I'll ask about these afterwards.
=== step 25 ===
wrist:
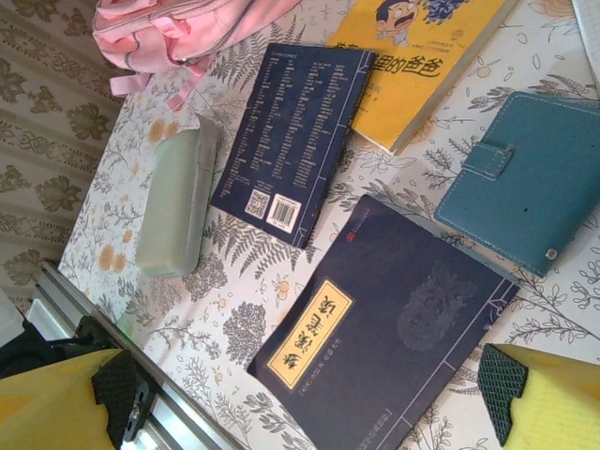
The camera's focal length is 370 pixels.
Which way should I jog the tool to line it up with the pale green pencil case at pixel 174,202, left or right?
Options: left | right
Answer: left
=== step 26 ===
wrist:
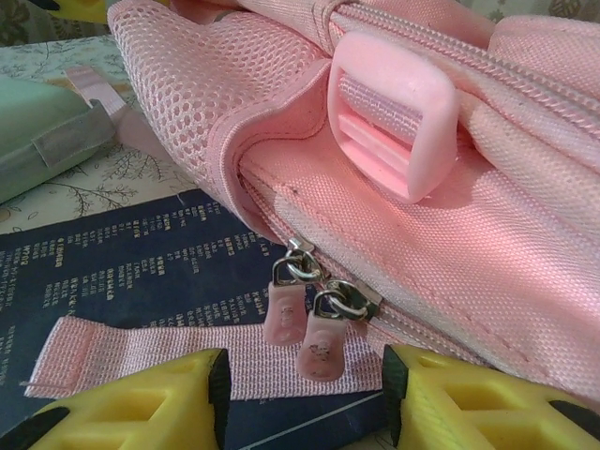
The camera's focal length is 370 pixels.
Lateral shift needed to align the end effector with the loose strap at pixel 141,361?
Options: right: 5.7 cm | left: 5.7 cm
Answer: left: 5.7 cm
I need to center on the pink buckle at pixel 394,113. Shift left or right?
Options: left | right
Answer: right
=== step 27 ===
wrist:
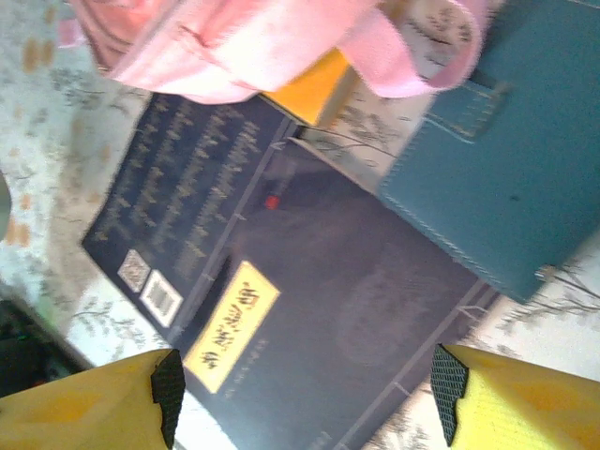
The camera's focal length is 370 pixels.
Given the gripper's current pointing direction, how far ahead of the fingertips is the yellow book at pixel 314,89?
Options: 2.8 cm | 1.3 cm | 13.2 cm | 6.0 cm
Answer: 13.2 cm
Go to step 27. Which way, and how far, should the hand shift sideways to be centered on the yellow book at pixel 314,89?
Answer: Right: 0.6 cm
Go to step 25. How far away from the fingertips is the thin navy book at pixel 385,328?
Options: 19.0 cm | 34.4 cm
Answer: 19.0 cm
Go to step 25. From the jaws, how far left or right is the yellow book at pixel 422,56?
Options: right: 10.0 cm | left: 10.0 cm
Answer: right: 10.0 cm
